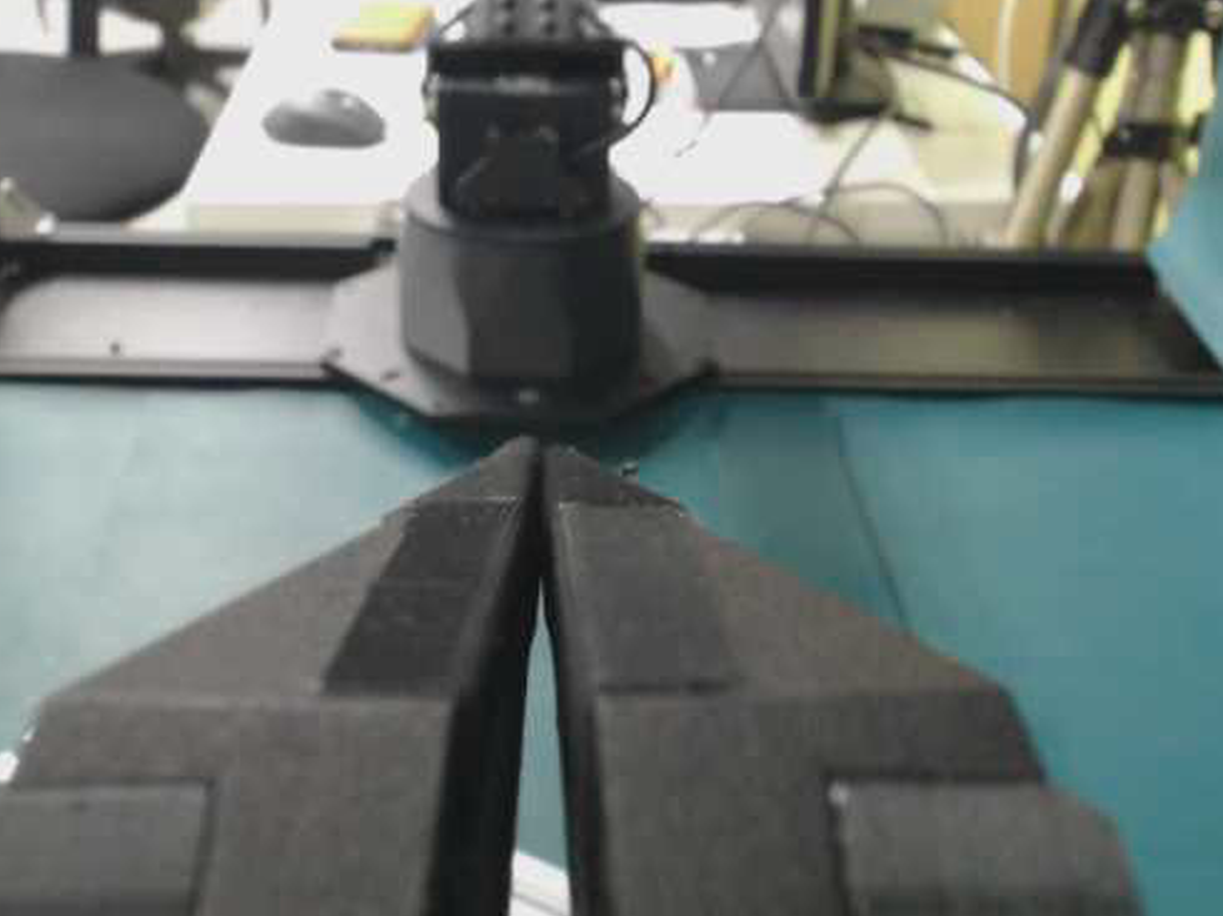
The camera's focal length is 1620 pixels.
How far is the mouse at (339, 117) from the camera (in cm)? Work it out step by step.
Physical span ≈ 9.1 cm
Edge pixels: (265, 117), (383, 117)
Span in the image = 383 - 265 = 118 px
Depth = focal length · physical span / span in the image = 1620 · 9.1 / 118 = 124.9 cm
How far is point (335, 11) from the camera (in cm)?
155.5
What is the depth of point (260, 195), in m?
1.15
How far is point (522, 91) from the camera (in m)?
0.64
